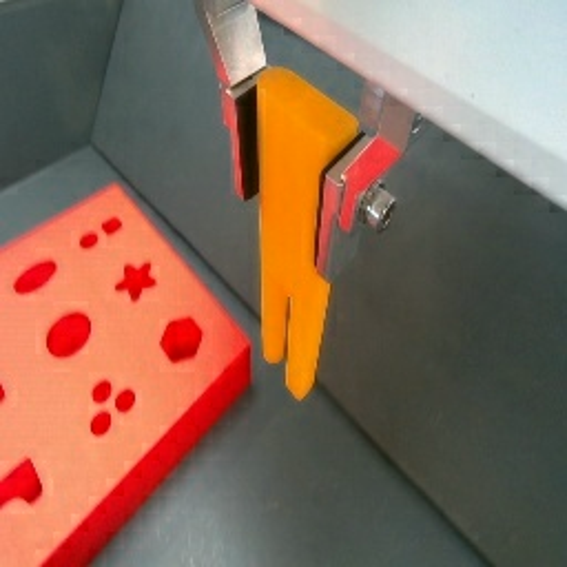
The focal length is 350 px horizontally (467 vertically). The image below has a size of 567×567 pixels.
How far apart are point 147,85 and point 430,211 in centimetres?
38.1

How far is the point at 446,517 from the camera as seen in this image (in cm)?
27.9

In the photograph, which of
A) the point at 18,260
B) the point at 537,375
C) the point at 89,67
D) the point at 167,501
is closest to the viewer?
the point at 537,375

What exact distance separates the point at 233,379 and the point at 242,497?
0.237ft

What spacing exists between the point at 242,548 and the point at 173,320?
0.493 ft

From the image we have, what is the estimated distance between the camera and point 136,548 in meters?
0.261

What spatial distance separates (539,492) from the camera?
0.247 meters

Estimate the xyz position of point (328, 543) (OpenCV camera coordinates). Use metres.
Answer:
(0.041, 0.153, 0.269)

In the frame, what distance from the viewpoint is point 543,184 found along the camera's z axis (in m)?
0.060

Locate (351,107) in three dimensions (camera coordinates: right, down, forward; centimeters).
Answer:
(7.0, -12.4, 32.4)

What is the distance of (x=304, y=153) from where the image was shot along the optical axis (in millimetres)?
122

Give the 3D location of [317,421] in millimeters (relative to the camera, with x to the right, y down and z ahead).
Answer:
(38, 96, 320)

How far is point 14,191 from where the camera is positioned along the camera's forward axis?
45.8cm

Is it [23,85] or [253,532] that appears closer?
[253,532]

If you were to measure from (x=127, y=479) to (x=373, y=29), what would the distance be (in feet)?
0.844

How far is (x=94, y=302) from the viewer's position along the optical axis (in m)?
0.312

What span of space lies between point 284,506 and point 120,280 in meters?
0.213

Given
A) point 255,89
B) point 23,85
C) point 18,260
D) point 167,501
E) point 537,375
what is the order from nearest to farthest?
point 255,89, point 537,375, point 167,501, point 18,260, point 23,85

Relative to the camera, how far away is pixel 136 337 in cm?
29.5

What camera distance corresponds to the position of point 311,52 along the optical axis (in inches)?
13.59

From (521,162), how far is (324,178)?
6.6 centimetres

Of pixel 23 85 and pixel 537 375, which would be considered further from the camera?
pixel 23 85

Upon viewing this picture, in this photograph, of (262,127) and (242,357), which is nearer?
(262,127)
